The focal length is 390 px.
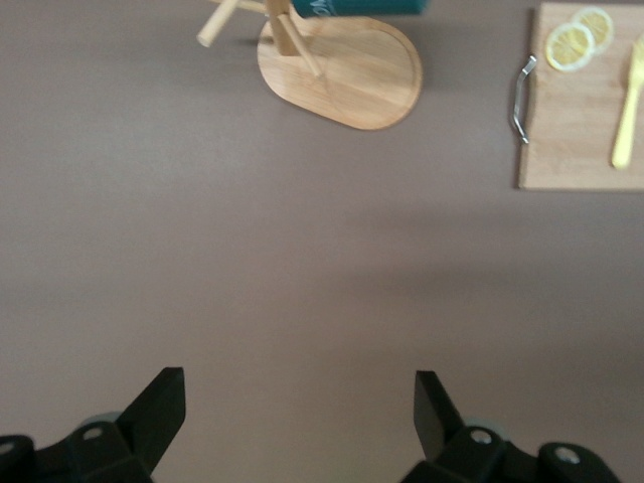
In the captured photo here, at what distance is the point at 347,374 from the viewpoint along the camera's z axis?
23.39 inches

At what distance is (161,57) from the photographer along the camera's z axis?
19.94 inches

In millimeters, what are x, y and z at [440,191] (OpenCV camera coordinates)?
(164, -77, 554)

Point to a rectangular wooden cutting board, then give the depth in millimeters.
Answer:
[578, 132], 531 millimeters

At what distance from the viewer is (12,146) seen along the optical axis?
515 mm

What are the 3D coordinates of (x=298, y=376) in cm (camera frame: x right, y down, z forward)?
(-4.1, 19.9, 59.1)

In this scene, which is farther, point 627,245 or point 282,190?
point 627,245

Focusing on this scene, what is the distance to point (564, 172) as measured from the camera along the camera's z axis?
0.540 meters

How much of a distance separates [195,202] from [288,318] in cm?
21.1

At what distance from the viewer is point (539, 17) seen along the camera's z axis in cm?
50.4

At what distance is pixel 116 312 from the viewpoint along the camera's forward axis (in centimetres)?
56.0

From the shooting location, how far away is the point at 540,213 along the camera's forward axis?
0.566 metres

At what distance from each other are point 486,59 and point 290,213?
13.39 inches

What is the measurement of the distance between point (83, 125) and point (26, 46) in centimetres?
11.3

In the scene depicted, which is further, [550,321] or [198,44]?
[550,321]

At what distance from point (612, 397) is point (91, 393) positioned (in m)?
0.815

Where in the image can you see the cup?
[363, 5]

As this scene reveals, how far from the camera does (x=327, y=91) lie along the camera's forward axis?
0.513 m
